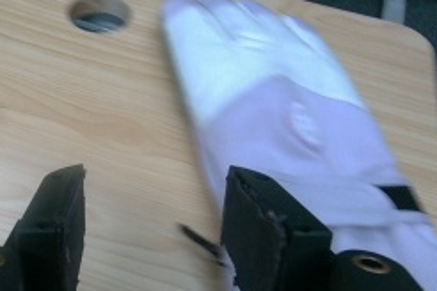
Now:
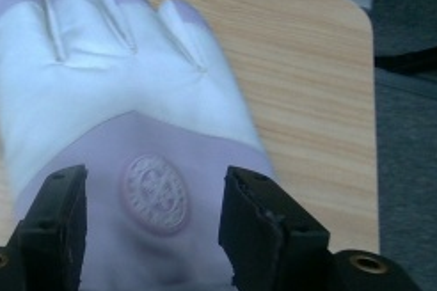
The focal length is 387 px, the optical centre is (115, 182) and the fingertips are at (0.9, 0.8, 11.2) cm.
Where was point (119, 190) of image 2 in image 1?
[283, 117]
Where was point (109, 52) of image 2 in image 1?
[262, 39]
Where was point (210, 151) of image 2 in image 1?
[334, 109]
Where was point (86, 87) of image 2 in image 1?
[250, 59]
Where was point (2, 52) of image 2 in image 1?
[182, 35]
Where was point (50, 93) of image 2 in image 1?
[225, 61]
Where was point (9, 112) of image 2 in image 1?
[193, 73]
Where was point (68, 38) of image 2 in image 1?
[232, 29]
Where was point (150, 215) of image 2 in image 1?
[304, 135]
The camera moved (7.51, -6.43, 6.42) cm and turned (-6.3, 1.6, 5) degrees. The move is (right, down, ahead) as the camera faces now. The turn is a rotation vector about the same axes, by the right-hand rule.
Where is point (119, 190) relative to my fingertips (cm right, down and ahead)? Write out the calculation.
Match in image 1: (283, 117)
Lens distortion: small
Corrected for the turn = (283, 117) rotated by (6.3, -1.6, -5) degrees = (266, 59)
Shift in x = 266 − 119 = 147 px
Pixels from centre = 266 − 115 = 151 px
Depth = (focal length × move right − pixels from centre × move ahead) ÷ shift = (387 × 7.51 − 151 × 6.42) ÷ 147 = (2906.37 − 969.42) ÷ 147 = 1936.95 ÷ 147 = 13.2 cm
Right of the camera = (x − centre x) × depth ÷ focal length = (119 − 115) × 13.2 ÷ 387 = 0.1 cm
Down from the camera = (y − centre y) × depth ÷ focal length = (190 − 182) × 13.2 ÷ 387 = 0.3 cm
Offset = (right, down, depth) − fingertips = (0.1, 0.3, 13.2) − (0.9, 0.8, 11.2) = (-0.8, -0.5, 2.0) cm
Would closing now pinch that exact spot? no
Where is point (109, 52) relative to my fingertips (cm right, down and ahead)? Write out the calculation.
Match in image 1: (262, 39)
Lens distortion: small
Corrected for the turn = (262, 39) rotated by (6.3, -1.6, -5) degrees = (241, -22)
Shift in x = 241 − 109 = 132 px
Pixels from centre = 241 − 115 = 126 px
Depth = (focal length × move right − pixels from centre × move ahead) ÷ shift = (387 × 7.51 − 126 × 6.42) ÷ 132 = (2906.37 − 808.92) ÷ 132 = 2097.45 ÷ 132 = 15.9 cm
Right of the camera = (x − centre x) × depth ÷ focal length = (109 − 115) × 15.9 ÷ 387 = -0.2 cm
Down from the camera = (y − centre y) × depth ÷ focal length = (52 − 182) × 15.9 ÷ 387 = -5.3 cm
Offset = (right, down, depth) − fingertips = (-0.2, -5.3, 15.9) − (0.9, 0.8, 11.2) = (-1.1, -6.1, 4.7) cm
Would closing now pinch that exact spot? no
